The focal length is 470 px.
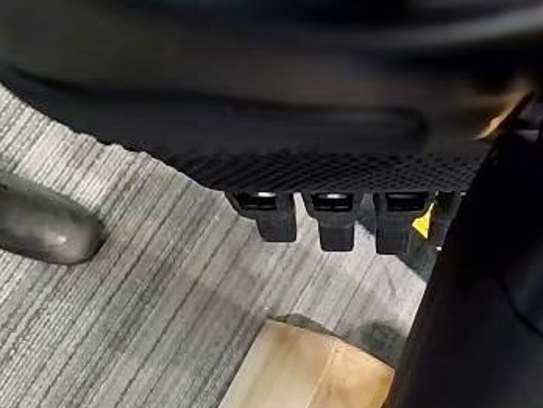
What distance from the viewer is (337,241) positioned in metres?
0.243

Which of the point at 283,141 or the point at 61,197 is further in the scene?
the point at 61,197

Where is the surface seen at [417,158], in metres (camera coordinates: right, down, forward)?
(0.026, -0.008, 0.084)

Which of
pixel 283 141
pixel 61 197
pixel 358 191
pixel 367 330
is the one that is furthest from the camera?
pixel 367 330

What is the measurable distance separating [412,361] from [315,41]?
44mm

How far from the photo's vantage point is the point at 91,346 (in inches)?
19.69

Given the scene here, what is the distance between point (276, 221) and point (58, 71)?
0.516 ft

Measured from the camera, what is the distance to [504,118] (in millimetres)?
53

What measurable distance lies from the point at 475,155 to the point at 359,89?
0.036 metres

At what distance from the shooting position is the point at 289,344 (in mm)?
481

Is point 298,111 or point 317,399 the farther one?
point 317,399

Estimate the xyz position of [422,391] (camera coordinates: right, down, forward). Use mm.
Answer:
(20, 26, 60)

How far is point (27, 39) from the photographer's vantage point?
5.8 centimetres

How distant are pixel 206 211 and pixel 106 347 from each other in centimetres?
17.1

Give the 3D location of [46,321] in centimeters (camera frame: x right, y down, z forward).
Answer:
(-21.2, 11.5, 49.6)

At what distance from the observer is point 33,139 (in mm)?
512

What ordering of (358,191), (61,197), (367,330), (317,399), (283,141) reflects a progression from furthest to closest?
(367,330)
(61,197)
(317,399)
(358,191)
(283,141)

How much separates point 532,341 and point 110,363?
20.26 inches

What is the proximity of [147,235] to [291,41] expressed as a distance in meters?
0.497

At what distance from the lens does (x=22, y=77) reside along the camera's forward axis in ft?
0.206

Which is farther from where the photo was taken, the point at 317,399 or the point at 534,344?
the point at 317,399

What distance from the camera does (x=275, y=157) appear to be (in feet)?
0.304

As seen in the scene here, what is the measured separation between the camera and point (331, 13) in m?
0.047
